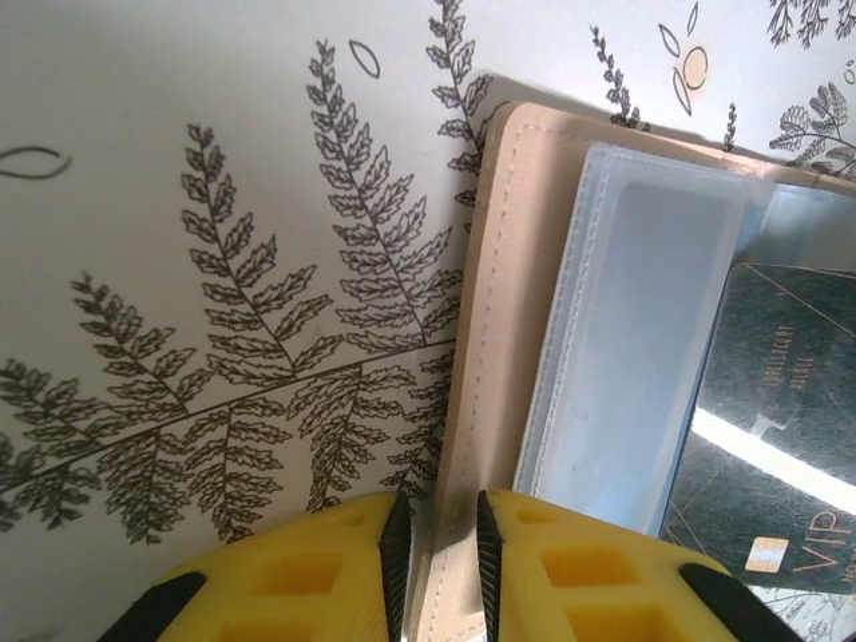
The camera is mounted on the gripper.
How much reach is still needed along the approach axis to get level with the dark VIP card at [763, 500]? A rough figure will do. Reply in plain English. The approach depth from the fingertips to the dark VIP card at [763, 500] is about 0.03 meters.
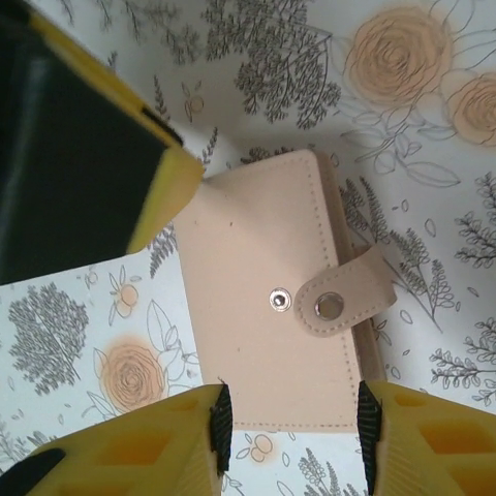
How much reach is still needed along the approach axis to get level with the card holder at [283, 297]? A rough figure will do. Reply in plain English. The approach depth from the fingertips to the card holder at [283, 297] is about 0.06 meters.
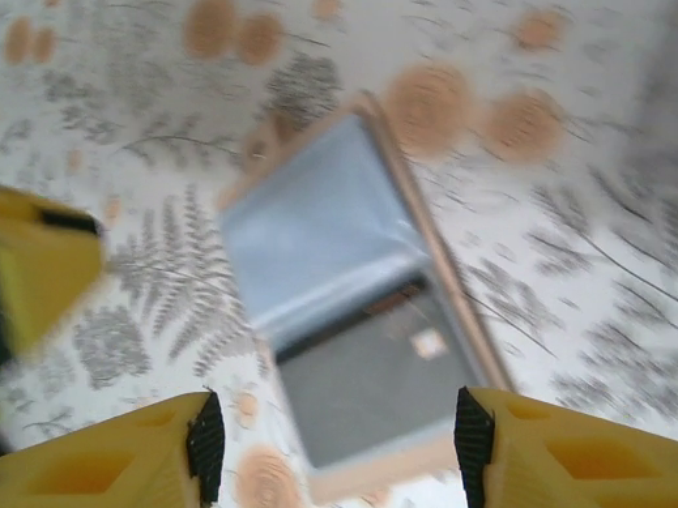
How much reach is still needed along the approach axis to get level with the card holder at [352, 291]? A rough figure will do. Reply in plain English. The approach depth from the fingertips to the card holder at [352, 291] is about 0.12 meters.
